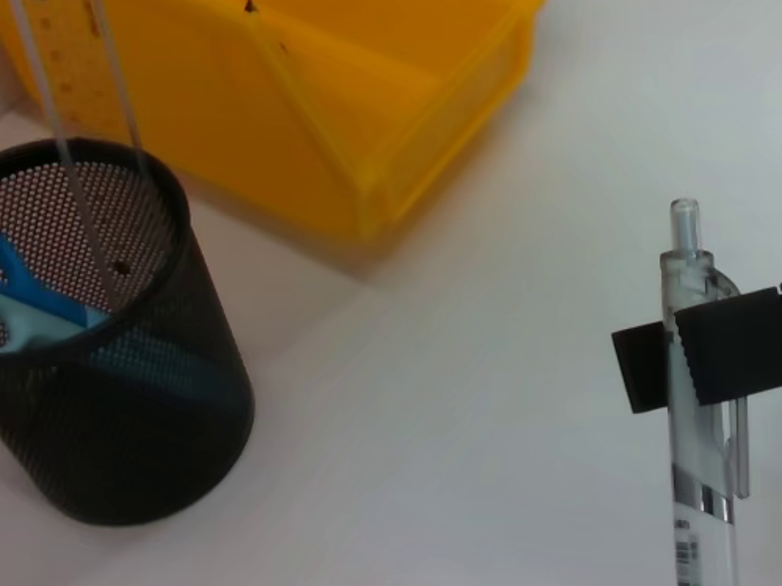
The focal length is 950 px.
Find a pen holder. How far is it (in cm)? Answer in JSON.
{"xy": [124, 415], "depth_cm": 27.8}
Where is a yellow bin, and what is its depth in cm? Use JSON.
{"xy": [351, 69], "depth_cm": 46.4}
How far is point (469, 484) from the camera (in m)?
0.328
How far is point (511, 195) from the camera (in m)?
0.414
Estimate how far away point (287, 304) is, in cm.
37.8
